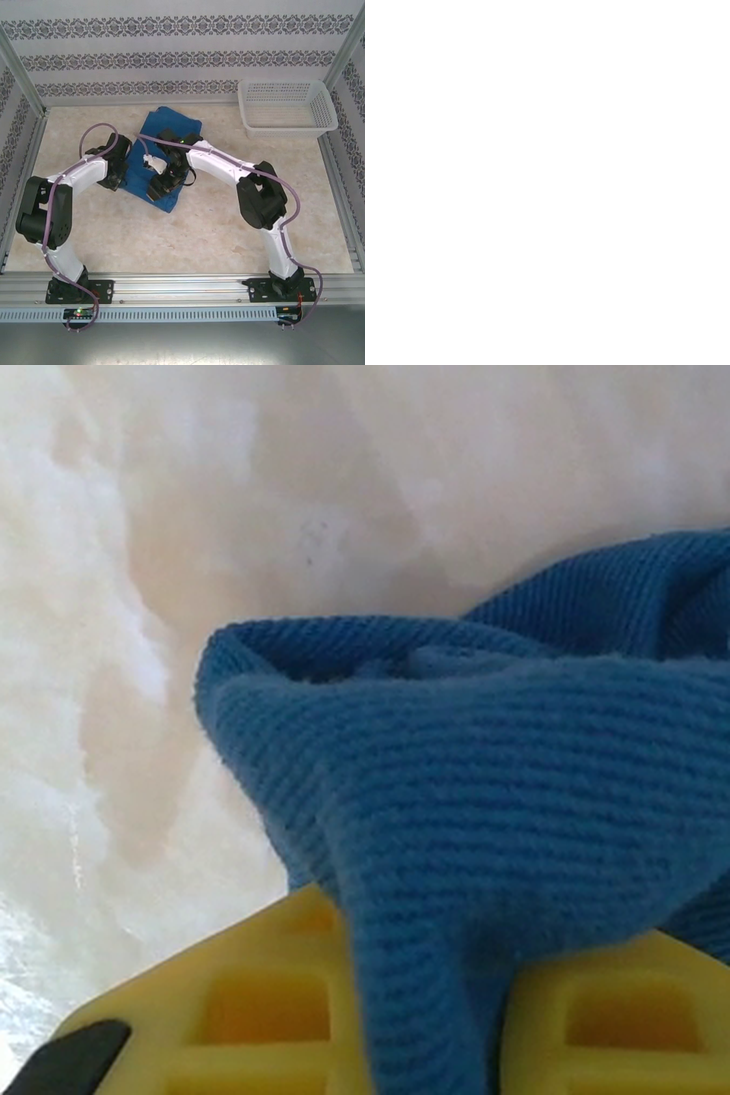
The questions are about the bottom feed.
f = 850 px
You're trying to reach the pants at pixel 588,769. Move left or right?
A: left
B: right
-> B
depth from camera for the pants at pixel 588,769
A: 0.11 metres
B: 0.06 metres
-> B
